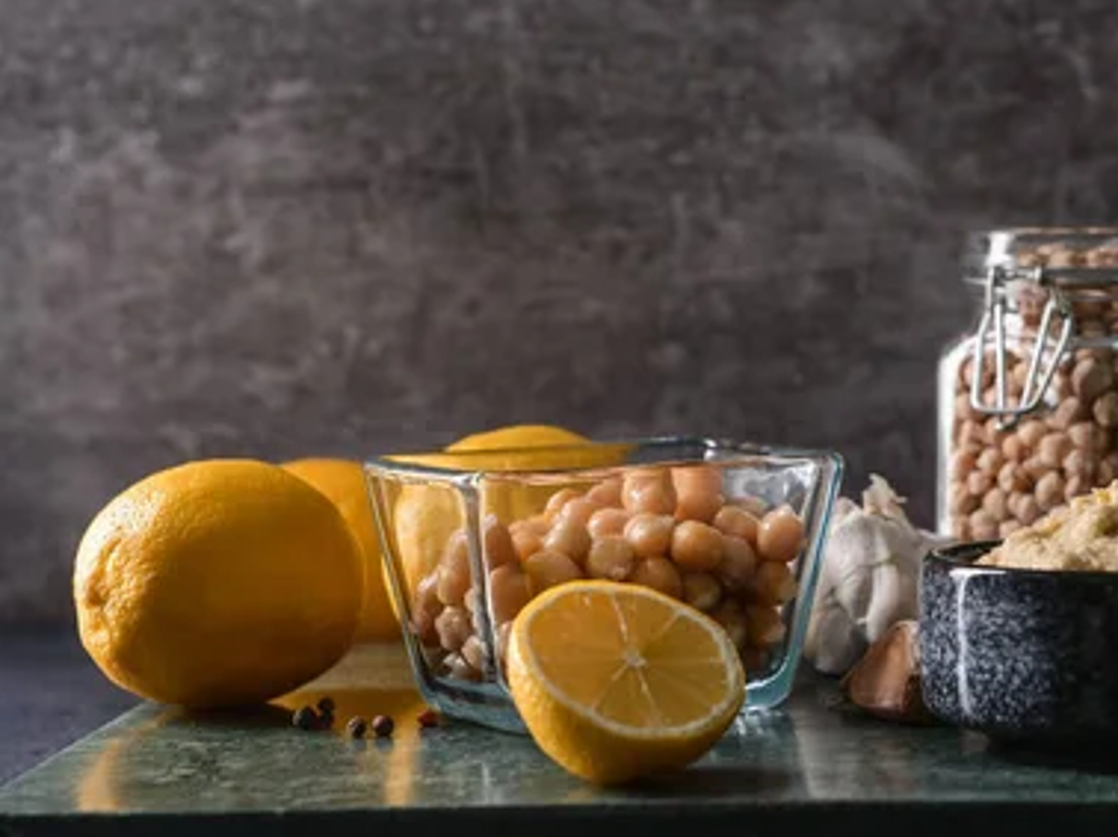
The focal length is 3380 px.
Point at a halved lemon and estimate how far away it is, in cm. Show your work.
Pixel: (622, 681)
Opposite edges: (513, 652), (737, 708)
Size in the image = sqrt((737 - 513)^2 + (708 - 652)^2) = 231 px
True size ≈ 6.0 cm
Distance = focal length * true size / size in the image = 3380 * 6.0 / 231 = 87.8 cm
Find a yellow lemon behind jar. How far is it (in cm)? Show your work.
Pixel: (217, 584)
Opposite edges: (75, 601), (362, 569)
Size in the image = sqrt((362 - 75)^2 + (601 - 569)^2) = 289 px
True size ≈ 8.3 cm
Distance = focal length * true size / size in the image = 3380 * 8.3 / 289 = 97.1 cm
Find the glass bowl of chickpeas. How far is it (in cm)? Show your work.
Pixel: (595, 533)
Opposite edges: (388, 563), (820, 533)
Size in the image = sqrt((820 - 388)^2 + (563 - 533)^2) = 433 px
True size ≈ 12.2 cm
Distance = focal length * true size / size in the image = 3380 * 12.2 / 433 = 95.2 cm
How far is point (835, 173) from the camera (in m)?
1.196
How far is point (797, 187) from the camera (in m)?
1.196
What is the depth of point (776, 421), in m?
1.200
